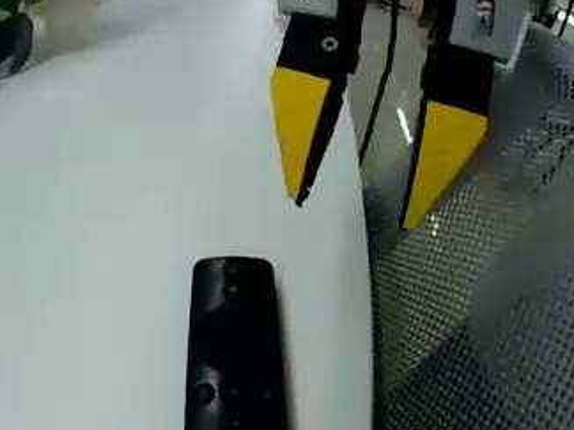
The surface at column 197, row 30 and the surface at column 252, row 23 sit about 113mm from each other.
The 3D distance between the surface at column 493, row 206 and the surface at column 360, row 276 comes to 85mm.
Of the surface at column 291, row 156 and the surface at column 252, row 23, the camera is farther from the surface at column 252, row 23.
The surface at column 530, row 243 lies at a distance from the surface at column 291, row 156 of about 122mm.
